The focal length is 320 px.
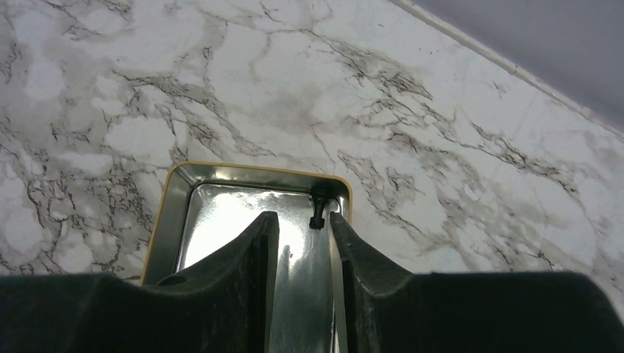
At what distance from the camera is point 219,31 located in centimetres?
29.0

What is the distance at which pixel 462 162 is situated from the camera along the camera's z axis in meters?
0.267

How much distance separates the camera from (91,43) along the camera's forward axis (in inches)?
10.92

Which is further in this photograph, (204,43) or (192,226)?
(204,43)

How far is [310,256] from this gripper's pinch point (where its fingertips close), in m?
0.093

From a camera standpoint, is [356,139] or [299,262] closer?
[299,262]

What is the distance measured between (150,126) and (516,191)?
1.001 feet

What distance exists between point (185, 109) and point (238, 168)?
0.285 ft

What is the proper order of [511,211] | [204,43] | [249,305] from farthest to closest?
[204,43] → [511,211] → [249,305]

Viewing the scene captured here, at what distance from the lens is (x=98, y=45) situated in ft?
0.909

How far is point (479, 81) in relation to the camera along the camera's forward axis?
0.293 m

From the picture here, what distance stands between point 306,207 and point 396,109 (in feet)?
0.387

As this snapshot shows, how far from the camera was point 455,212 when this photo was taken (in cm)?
25.3

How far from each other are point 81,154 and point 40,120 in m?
0.047

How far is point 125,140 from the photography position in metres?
0.253

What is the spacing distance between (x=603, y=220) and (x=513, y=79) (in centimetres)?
14.2

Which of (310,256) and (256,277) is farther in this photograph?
(310,256)

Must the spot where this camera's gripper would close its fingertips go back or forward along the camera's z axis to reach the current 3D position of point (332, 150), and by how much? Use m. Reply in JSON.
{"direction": "forward", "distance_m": 0.113}

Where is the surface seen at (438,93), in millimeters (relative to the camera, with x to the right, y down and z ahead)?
(112, -76, 285)

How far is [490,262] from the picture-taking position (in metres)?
0.242

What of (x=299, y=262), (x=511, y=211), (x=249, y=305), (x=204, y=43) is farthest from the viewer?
(x=204, y=43)

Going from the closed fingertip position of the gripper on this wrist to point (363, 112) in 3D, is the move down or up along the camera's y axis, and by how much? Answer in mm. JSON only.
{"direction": "up", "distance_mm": 75}

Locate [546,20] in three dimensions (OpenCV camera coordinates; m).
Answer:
(0.195, -0.132, 0.265)

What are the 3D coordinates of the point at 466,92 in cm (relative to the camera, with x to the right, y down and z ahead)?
(13.8, -7.8, 28.8)

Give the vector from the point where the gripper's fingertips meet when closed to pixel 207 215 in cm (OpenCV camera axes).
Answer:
(-7.3, 0.8, 8.7)

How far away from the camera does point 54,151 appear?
24.6 cm

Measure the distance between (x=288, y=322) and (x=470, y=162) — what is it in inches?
7.59
